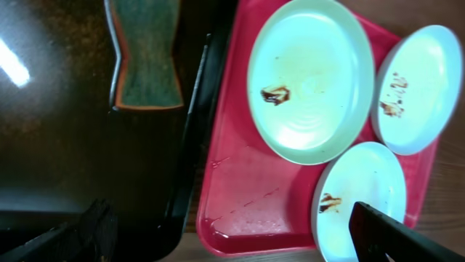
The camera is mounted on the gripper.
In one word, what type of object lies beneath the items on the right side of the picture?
Tray
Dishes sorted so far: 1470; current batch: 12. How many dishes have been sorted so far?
1470 dishes
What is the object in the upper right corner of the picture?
A pale dish with brown stains
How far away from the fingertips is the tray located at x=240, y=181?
From the fingertips, the distance to the tray located at x=240, y=181 comes to 16.7 centimetres.
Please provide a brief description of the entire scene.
Three pale dishes with brown stains rest in or against a reddish-pink tray on the right. A glossy dark surface on the left holds a green object with brownish edges. Dark gripper fingers are visible along the bottom edge.
